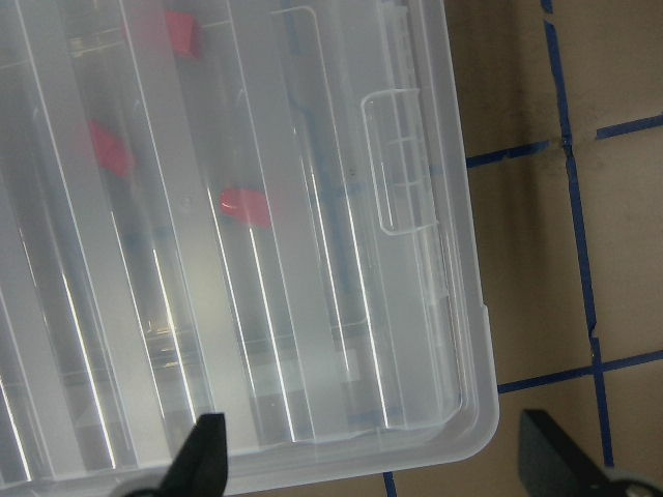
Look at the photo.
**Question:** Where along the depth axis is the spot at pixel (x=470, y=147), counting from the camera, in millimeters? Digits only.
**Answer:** 467

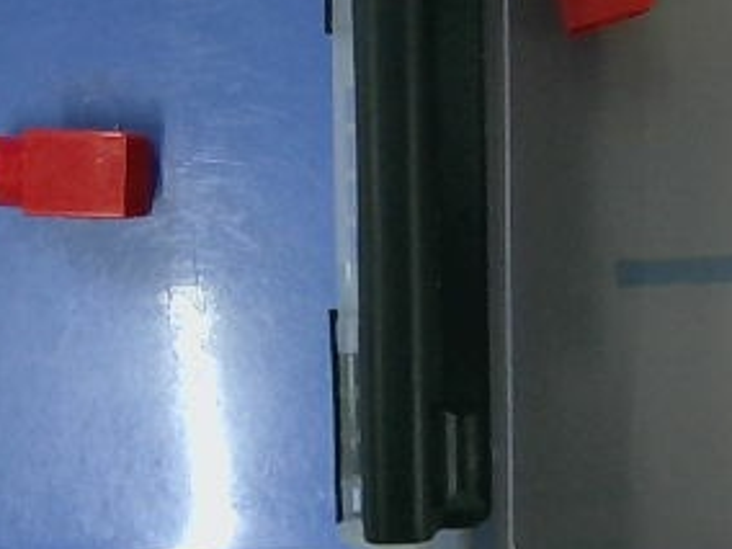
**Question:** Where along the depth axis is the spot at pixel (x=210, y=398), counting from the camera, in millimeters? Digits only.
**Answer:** 470

